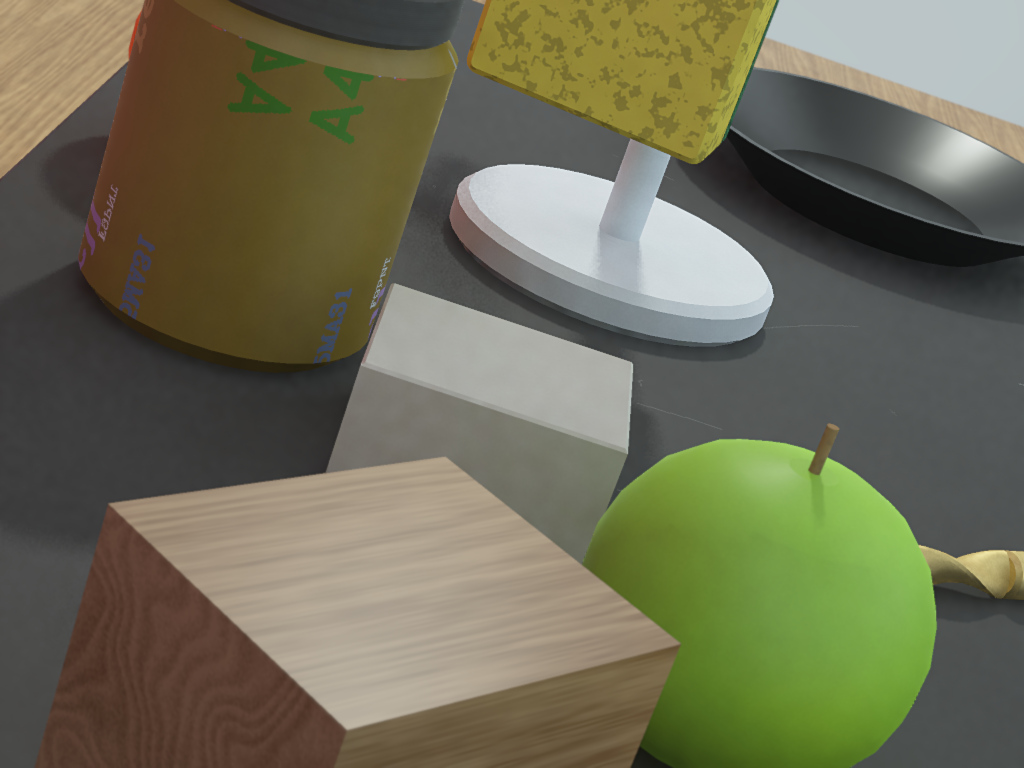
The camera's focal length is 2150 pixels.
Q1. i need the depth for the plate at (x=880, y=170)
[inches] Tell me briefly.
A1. The camera is 35.3 inches from the plate at (x=880, y=170).

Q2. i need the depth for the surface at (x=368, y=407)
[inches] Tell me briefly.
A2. The camera is 19.1 inches from the surface at (x=368, y=407).

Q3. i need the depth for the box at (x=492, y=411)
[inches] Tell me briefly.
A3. The camera is 19.1 inches from the box at (x=492, y=411).

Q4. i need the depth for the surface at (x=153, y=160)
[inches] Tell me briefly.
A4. The camera is 20.3 inches from the surface at (x=153, y=160).

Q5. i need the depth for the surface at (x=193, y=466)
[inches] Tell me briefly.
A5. The camera is 19.0 inches from the surface at (x=193, y=466).

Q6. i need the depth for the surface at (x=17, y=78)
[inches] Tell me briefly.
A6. The camera is 126.4 inches from the surface at (x=17, y=78).

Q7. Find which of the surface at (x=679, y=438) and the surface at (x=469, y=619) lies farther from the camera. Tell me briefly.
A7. The surface at (x=679, y=438) is farther.

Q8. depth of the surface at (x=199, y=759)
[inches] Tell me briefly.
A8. 13.2 inches, roughly.

